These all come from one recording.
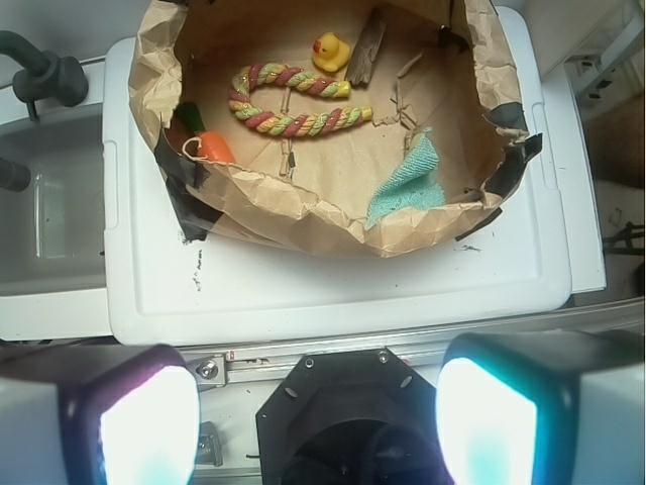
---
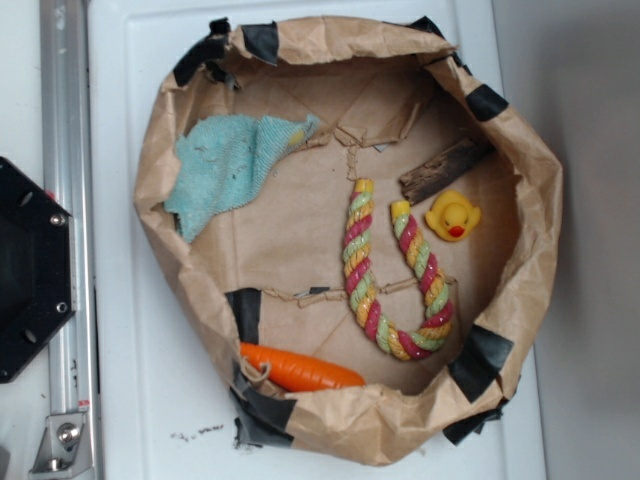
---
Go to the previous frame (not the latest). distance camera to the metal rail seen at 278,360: 28.2 centimetres.
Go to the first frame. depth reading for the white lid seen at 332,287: 28.8 centimetres.
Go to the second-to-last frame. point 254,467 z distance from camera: 27.2 centimetres.
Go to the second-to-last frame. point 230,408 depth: 27.9 centimetres.
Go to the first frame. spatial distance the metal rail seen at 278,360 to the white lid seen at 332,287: 7.7 centimetres.
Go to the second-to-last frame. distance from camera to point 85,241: 30.0 centimetres.
